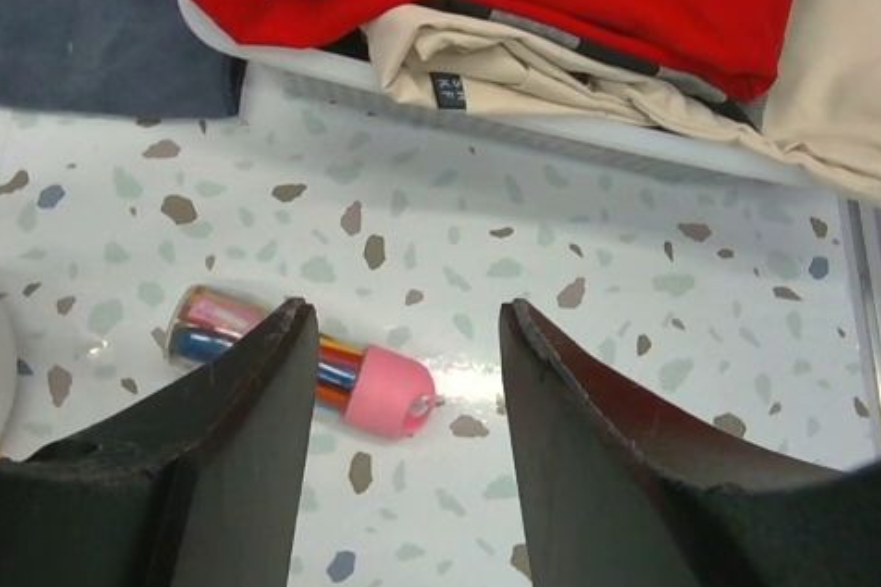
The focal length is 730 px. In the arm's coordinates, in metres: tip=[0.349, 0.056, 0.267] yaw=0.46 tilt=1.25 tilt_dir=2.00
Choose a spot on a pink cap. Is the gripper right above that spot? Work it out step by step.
Pink cap: at (391, 400)
Going straight down, the gripper lands at: (368, 427)
Gap right in the picture ≈ 0.010 m
Gap up in the picture ≈ 0.012 m
Picture right, in the arm's axes = (cos(yaw), sin(yaw)) = (cos(0.46), sin(0.46)) = (0.896, 0.444)
Picture up, in the arm's axes = (-sin(yaw), cos(yaw)) = (-0.444, 0.896)
Move = gap right × picture right + gap up × picture up = 0.010 × (0.896, 0.444) + 0.012 × (-0.444, 0.896) = (0.004, 0.015) m
Target = tip + move = (0.349, 0.056) + (0.004, 0.015) = (0.353, 0.071) m
Length of the move = √(0.004² + 0.015²) = 0.016 m
Lined up (within 0.02 m)? 0.016 < 0.02, so yes
